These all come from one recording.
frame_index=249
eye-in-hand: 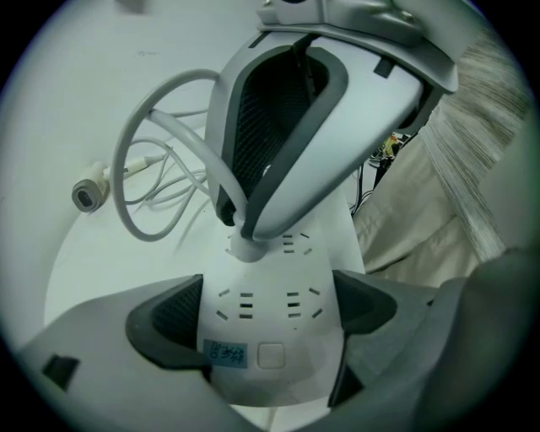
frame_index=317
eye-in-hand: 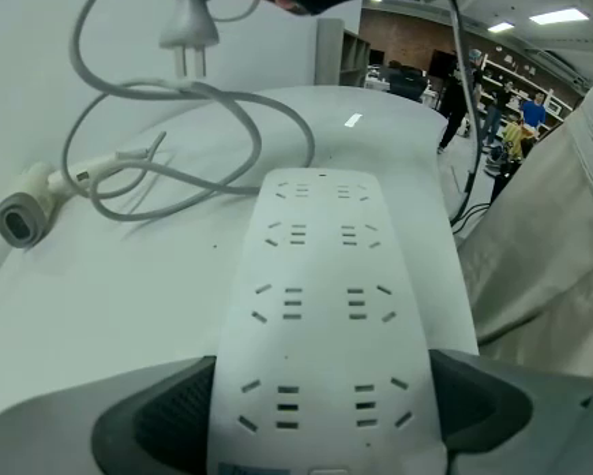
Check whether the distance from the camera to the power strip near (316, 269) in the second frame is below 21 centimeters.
yes
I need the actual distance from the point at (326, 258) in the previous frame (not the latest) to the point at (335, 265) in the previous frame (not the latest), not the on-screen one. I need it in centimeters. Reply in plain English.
Close to 4.0 centimeters.
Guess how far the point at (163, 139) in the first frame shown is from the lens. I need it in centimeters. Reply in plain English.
32.5 centimeters.
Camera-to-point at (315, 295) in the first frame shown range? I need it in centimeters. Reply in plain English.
The depth is 7.4 centimeters.
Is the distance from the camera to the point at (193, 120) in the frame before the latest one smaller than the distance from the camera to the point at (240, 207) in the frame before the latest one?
no
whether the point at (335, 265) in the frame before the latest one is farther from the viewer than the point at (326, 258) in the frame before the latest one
yes
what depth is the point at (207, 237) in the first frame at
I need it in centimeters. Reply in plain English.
12.7 centimeters, roughly.
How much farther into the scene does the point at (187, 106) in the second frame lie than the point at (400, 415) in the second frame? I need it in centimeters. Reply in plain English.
by 39.1 centimeters
